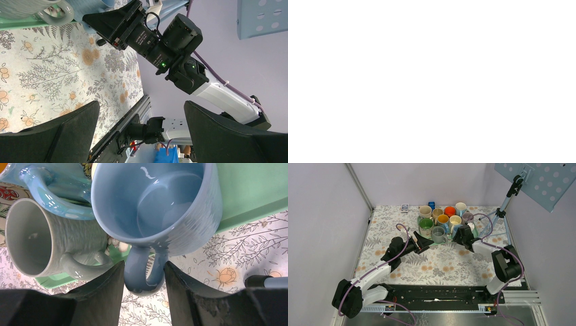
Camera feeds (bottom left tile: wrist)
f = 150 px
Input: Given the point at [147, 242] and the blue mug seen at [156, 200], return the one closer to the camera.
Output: the point at [147, 242]
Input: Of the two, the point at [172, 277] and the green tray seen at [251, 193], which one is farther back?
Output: the green tray seen at [251, 193]
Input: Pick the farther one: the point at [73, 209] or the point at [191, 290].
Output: the point at [73, 209]
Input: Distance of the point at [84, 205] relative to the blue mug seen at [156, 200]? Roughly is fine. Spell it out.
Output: four inches
